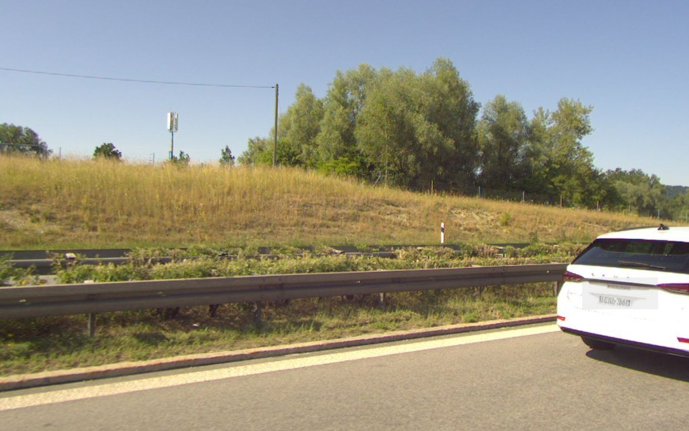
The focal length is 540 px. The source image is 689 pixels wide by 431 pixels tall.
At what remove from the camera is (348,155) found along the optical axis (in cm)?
5166

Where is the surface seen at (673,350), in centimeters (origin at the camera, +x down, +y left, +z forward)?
(103, -260, 452)

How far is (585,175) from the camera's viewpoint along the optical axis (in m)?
73.9

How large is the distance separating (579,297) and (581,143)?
72.9 metres

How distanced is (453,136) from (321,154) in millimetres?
12978

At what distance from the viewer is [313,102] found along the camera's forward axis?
5745cm

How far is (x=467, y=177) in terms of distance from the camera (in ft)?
200

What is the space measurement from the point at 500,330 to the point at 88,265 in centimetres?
529

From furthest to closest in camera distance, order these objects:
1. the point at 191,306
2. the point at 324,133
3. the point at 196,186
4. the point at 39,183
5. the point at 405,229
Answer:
the point at 324,133 → the point at 405,229 → the point at 196,186 → the point at 39,183 → the point at 191,306

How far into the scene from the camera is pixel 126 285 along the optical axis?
18.0 ft

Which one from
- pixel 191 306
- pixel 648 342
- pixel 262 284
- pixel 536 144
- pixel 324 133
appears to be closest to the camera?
pixel 648 342

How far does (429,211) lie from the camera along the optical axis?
3561 centimetres

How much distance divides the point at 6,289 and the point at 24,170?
23436 mm

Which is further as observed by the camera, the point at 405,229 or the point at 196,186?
the point at 405,229

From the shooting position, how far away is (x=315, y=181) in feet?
111

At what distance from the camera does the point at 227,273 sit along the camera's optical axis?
252 inches

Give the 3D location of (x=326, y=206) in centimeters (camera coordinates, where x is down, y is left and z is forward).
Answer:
(-52, 109, 3113)

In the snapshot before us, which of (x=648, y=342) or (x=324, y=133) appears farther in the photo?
(x=324, y=133)

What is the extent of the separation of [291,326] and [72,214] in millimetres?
19863

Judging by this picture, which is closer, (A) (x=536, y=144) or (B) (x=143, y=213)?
(B) (x=143, y=213)

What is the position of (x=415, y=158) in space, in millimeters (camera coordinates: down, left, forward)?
(-5073, -6444, 50482)

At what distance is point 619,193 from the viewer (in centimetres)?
7381

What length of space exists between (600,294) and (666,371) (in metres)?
1.13
